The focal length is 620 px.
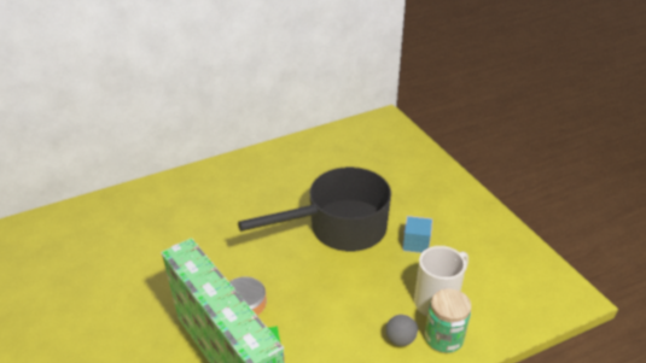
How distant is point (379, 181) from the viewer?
4.408 feet

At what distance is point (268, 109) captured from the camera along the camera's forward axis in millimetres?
1555

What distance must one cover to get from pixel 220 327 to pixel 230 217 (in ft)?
1.59

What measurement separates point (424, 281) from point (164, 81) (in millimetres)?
718

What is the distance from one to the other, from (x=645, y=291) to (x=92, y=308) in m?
1.97

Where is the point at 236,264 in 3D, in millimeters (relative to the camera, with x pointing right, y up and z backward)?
(-179, -171, -1265)

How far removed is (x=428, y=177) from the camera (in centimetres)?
148.2

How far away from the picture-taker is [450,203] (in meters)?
1.41

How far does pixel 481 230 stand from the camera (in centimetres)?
133.9

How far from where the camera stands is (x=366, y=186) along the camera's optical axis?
1379mm

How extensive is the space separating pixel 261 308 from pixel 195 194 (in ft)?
1.30

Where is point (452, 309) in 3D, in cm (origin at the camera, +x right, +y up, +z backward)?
(21.6, -21.5, -104.4)

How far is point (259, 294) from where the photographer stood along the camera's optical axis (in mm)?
1156

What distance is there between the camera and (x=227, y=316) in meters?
0.93
